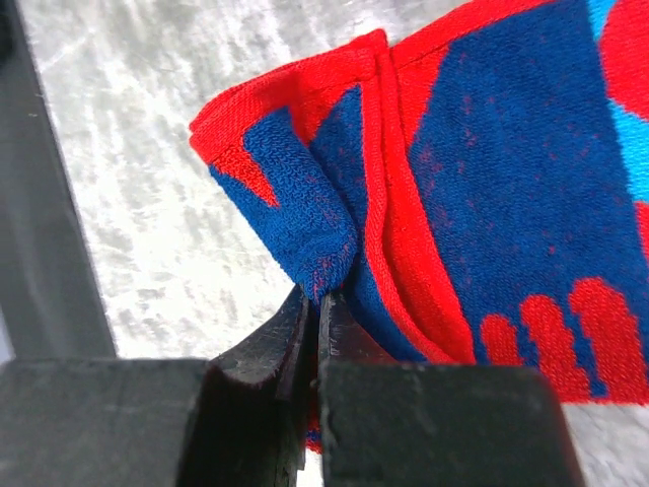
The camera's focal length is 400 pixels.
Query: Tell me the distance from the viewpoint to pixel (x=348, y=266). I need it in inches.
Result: 5.2 in
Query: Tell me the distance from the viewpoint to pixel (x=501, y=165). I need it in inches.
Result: 4.8 in
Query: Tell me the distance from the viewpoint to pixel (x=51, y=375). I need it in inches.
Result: 1.3 in
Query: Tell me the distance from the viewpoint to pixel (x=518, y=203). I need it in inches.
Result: 4.8 in
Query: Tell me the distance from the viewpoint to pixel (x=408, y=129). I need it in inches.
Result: 5.3 in
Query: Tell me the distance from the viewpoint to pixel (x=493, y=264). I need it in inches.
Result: 5.0 in
